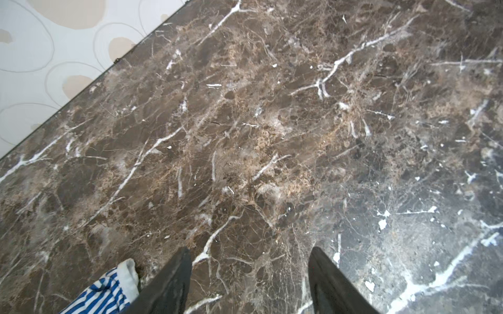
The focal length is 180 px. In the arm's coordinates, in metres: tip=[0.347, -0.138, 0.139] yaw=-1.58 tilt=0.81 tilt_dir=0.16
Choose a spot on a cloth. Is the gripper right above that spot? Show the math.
Cloth: at (112, 292)
Going straight down, the gripper lands at: (267, 236)
Error right in the image ≈ -0.187 m
Error up in the image ≈ -0.061 m
Image right, in the arm's axes = (cos(yaw), sin(yaw)) = (cos(-1.58), sin(-1.58)) = (-0.009, -1.000)
Image up, in the arm's axes = (-sin(yaw), cos(yaw)) = (1.000, -0.009)
Move = error right × image right + error up × image up = -0.187 × (-0.009, -1.000) + (-0.061) × (1.000, -0.009) = (-0.059, 0.188) m
New position = tip + move = (0.347, -0.138) + (-0.059, 0.188) = (0.288, 0.050) m
Distance to move = √((-0.059)² + 0.188²) = 0.197 m
Lined up (within 0.02 m)? 0.197 ≥ 0.02, so no
